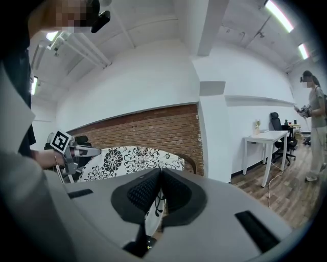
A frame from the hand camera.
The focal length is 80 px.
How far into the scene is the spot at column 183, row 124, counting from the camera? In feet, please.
Looks like 4.0 ft.
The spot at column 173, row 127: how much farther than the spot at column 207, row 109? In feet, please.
It's 0.8 ft farther away.
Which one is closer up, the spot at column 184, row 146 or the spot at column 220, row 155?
the spot at column 220, row 155
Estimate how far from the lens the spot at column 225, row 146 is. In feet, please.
About 3.0 ft.
